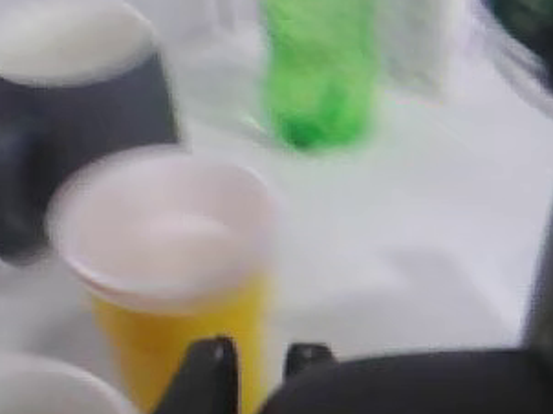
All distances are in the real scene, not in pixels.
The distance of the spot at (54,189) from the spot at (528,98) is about 27.2 cm.
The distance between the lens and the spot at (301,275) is 38.9 cm.
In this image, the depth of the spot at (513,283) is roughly 38.1 cm.
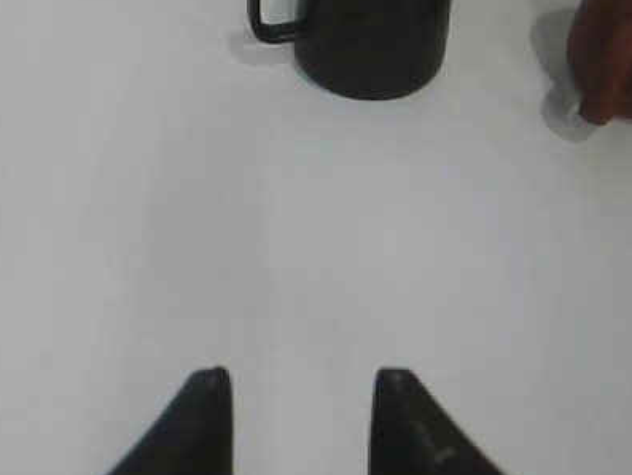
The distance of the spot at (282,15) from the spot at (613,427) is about 31.6 cm.
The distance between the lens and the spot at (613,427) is 32.2 cm.
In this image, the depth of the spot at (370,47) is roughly 41.7 cm.
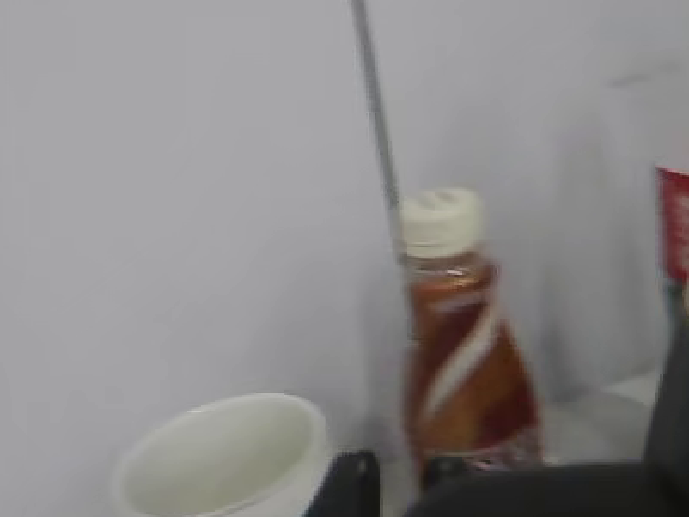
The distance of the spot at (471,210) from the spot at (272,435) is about 12.8 cm.
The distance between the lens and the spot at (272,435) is 35.9 cm.
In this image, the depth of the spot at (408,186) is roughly 41.1 cm.
